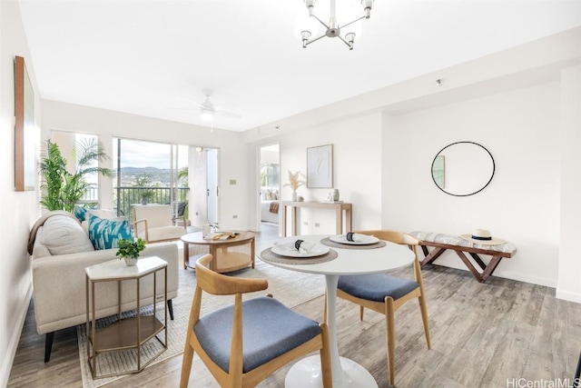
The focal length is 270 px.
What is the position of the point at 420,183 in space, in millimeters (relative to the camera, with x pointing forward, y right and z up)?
(4094, 1961, 164)

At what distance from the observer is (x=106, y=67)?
3.24 m

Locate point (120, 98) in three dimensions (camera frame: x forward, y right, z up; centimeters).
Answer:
(432, -270, 151)

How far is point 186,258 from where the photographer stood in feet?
11.8

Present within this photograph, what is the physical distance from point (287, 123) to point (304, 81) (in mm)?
1872

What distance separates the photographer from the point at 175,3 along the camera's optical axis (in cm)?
213

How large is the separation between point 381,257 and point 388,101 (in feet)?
10.1

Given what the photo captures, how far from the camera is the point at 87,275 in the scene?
167cm

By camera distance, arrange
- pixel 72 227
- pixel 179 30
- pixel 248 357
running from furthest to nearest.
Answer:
1. pixel 179 30
2. pixel 72 227
3. pixel 248 357

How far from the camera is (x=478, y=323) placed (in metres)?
2.21

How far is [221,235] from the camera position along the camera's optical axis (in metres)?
3.40

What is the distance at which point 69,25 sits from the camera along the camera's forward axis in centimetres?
244

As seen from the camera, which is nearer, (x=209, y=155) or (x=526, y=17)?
(x=526, y=17)

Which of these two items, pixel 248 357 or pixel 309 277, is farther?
pixel 309 277

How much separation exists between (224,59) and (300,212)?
3319 millimetres

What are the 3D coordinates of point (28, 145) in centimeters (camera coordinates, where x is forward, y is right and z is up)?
(230, -222, 41)

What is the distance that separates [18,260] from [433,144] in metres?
4.71

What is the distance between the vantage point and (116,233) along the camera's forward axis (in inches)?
82.4

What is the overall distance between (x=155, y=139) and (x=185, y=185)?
4.04ft

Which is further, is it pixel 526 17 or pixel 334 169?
pixel 334 169

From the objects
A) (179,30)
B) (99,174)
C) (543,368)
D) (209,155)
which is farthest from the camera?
(209,155)

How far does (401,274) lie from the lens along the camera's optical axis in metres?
3.40

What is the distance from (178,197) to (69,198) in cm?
209
